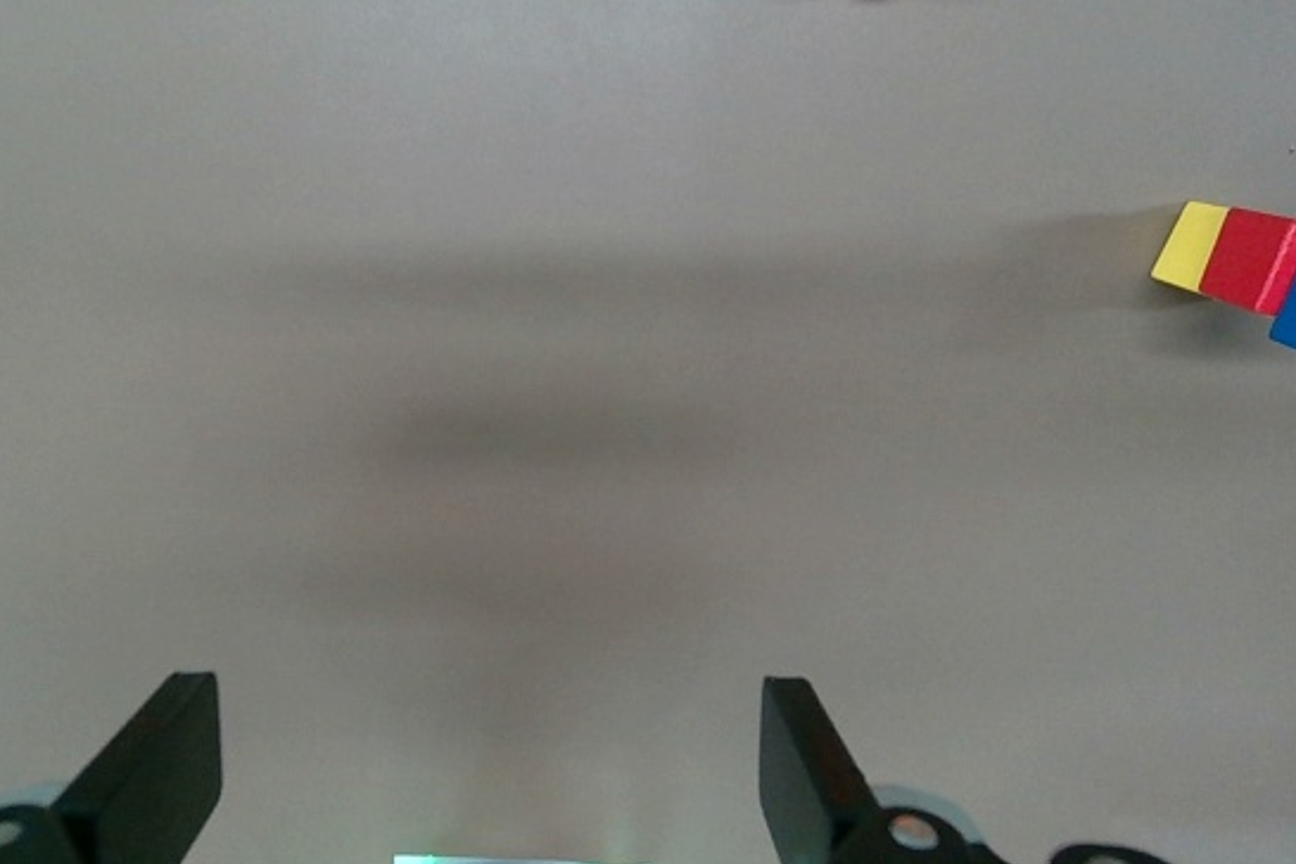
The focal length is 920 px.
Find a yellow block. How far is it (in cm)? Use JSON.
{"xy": [1190, 245], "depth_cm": 53.6}
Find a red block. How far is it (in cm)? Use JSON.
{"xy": [1259, 250], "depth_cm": 48.5}
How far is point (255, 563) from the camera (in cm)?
62.3
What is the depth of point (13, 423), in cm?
59.4
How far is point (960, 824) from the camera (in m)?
0.682
